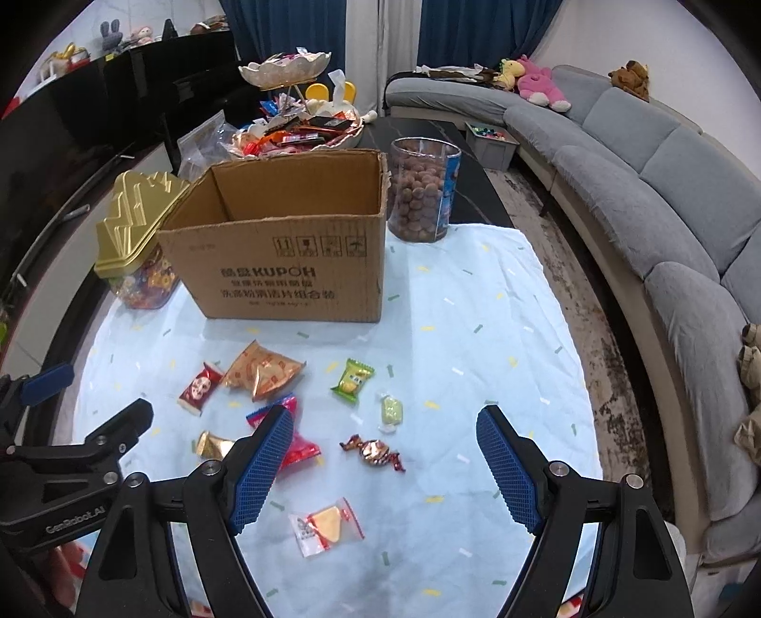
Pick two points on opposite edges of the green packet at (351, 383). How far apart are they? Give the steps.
Real span: about 4.1 cm
Endpoints: (343, 398), (362, 363)
Apparent span = sqrt((362 - 343)^2 + (398 - 363)^2) = 40 px
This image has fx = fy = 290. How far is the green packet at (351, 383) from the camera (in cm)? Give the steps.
Depth = focal length * real span / apparent span = 290 * 4.1 / 40 = 29.7 cm
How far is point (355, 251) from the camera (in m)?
0.244
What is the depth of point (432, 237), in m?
0.420
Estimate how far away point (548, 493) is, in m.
0.064
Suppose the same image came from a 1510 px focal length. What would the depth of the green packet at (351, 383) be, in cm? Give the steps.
Depth = focal length * real span / apparent span = 1510 * 4.1 / 40 = 154.8 cm
